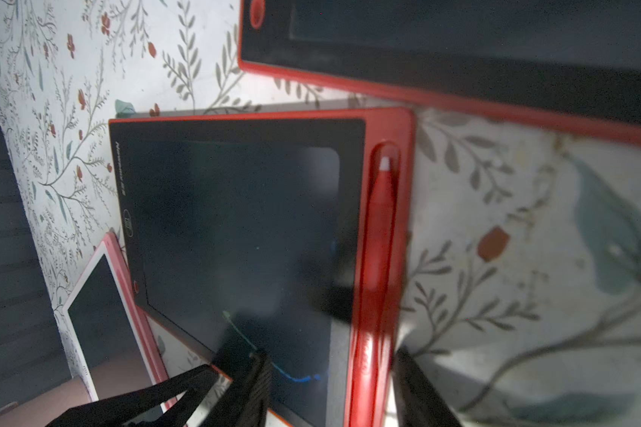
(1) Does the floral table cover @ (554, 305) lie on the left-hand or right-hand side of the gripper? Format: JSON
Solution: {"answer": "right"}
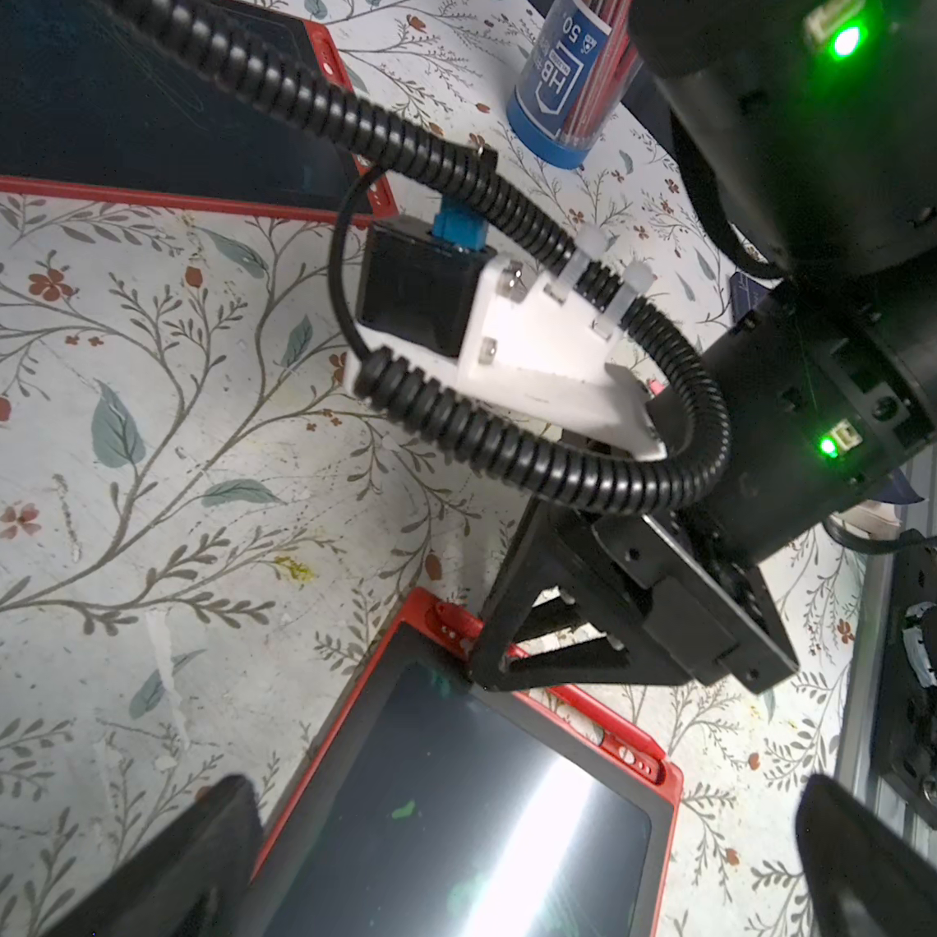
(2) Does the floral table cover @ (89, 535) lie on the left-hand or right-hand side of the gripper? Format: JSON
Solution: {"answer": "left"}
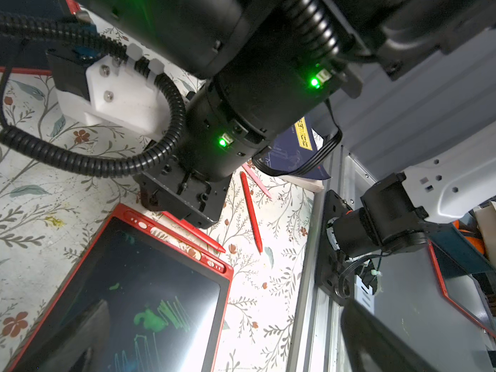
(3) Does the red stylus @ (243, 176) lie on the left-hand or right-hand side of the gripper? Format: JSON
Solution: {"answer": "right"}
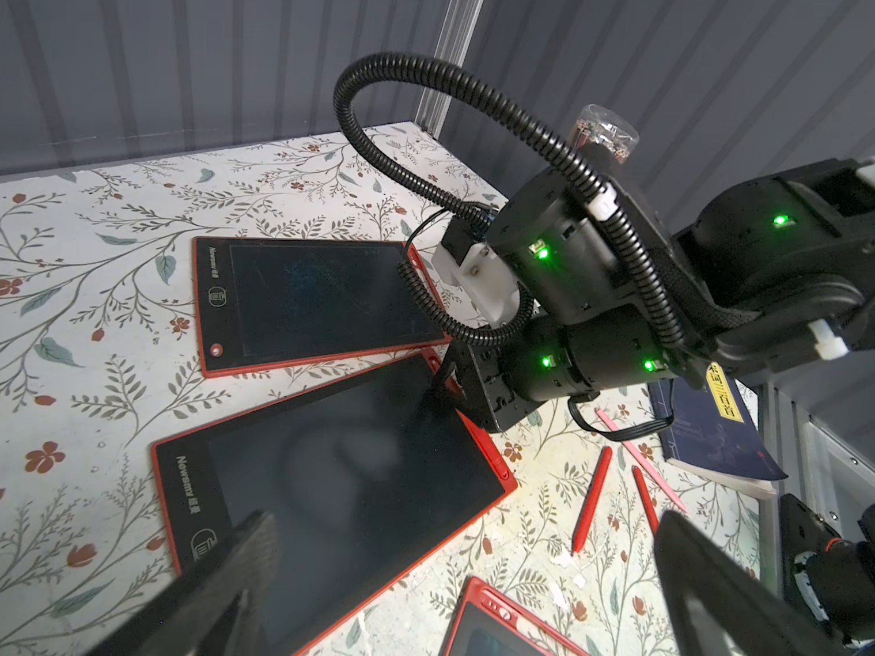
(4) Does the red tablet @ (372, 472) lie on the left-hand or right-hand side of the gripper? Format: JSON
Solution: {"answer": "left"}
